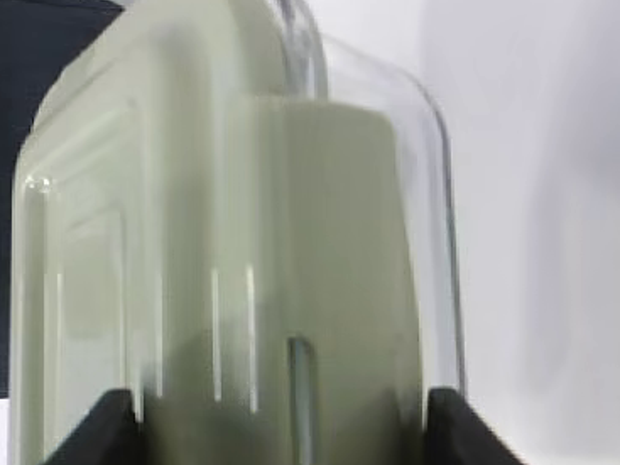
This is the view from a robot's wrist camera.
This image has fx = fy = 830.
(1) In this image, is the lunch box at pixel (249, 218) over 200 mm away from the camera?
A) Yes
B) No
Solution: B
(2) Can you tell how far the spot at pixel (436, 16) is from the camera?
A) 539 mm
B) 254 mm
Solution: B
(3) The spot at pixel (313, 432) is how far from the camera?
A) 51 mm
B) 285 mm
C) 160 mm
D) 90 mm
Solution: D
